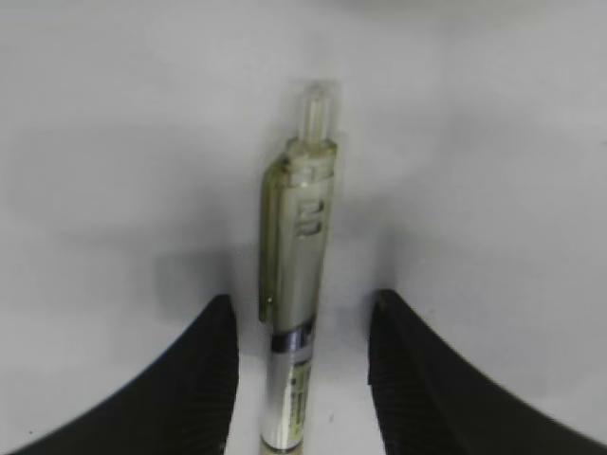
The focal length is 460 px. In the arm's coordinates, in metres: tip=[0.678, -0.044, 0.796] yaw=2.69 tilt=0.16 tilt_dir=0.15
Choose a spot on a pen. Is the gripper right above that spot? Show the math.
Pen: at (296, 284)
Going straight down, the gripper lands at: (301, 307)
Offset right in the image: about 0.001 m
Offset up in the image: about 0.015 m
Image right, in the arm's axes = (cos(yaw), sin(yaw)) = (cos(2.69), sin(2.69)) = (-0.900, 0.436)
Image up, in the arm's axes = (-sin(yaw), cos(yaw)) = (-0.436, -0.900)
Move = offset right * image right + offset up * image up = 0.001 * (-0.900, 0.436) + 0.015 * (-0.436, -0.900) = (-0.007, -0.013) m
Target = tip + move = (0.678, -0.044) + (-0.007, -0.013) = (0.671, -0.057) m
Distance to move = sqrt((-0.007)^2 + (-0.013)^2) = 0.015 m
Lined up (within 0.02 m)? 0.015 < 0.02, so yes
